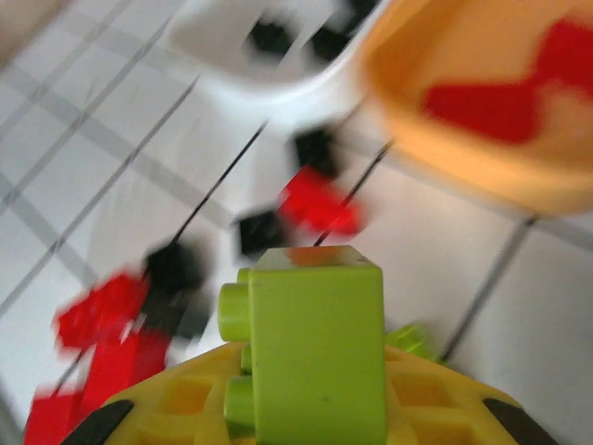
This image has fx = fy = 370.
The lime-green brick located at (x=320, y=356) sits 52mm from the camera.
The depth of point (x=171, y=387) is 68mm.
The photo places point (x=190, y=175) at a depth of 301mm.
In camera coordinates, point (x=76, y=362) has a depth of 262mm.
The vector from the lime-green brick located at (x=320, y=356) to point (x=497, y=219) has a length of 201mm.
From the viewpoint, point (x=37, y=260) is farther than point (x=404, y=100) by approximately 56mm.
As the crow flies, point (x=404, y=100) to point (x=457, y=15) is 82mm.
